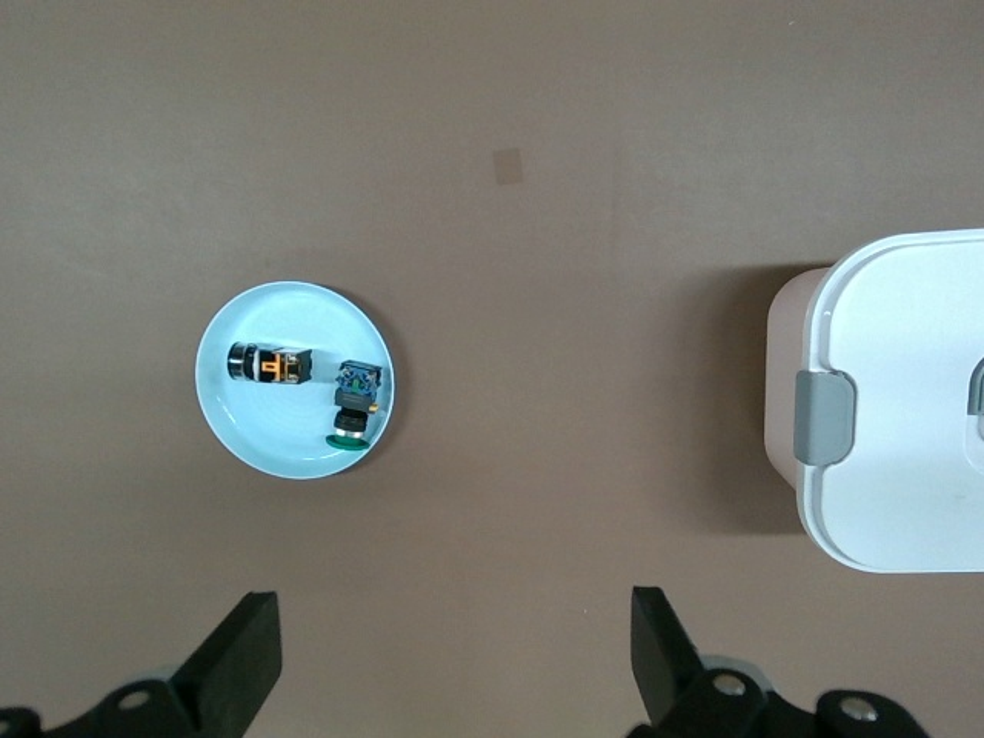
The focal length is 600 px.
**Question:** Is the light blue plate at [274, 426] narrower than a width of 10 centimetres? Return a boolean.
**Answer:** False

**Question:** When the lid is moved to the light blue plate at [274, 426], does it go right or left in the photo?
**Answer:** Left

